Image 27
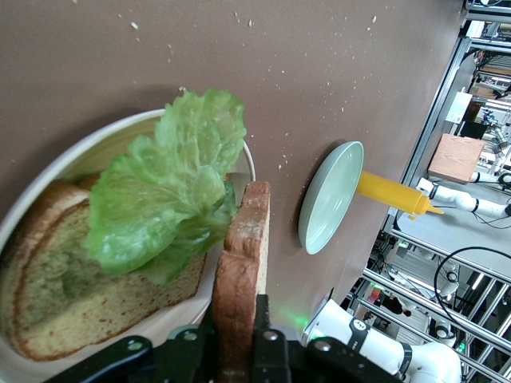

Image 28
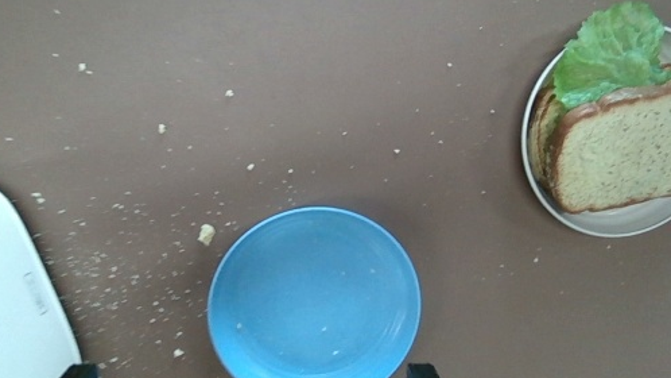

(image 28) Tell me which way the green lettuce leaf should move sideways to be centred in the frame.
left

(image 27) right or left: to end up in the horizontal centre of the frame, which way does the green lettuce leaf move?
right

